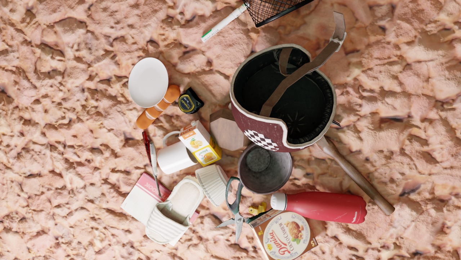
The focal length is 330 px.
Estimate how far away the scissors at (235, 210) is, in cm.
89.5
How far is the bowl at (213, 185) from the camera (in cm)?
89.9
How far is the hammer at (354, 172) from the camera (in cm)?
85.3
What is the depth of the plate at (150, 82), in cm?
89.0
